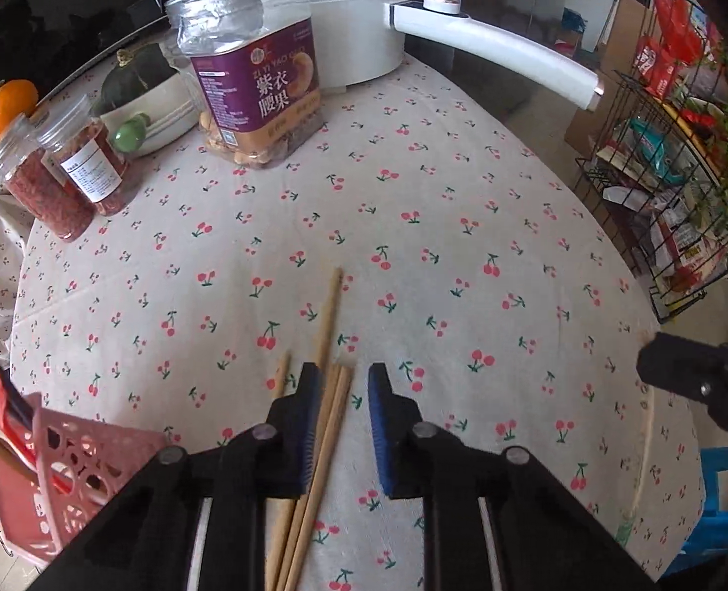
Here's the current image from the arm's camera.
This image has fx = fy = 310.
> Relative to the camera, is point (507, 380) farther off than point (279, 240)? Reply YES or NO.
NO
> For point (371, 331) and point (517, 207), whose distance to the camera is larger? Reply in plain English.
Of the two, point (371, 331) and point (517, 207), the farther is point (517, 207).
> What depth would a depth sensor at the camera report for point (394, 340)? Reply in plain English.
Measured from the camera, point (394, 340) is 17.4 cm away.
> Can you tell how far point (496, 156) is from the camera? Reply in plain English.
Judging by eye, point (496, 156) is 24.3 cm from the camera.
> how far away is point (279, 240) from point (371, 331)
Reply in plain English.
A string stretched from point (371, 331) to point (279, 240) would measure 8.9 cm.
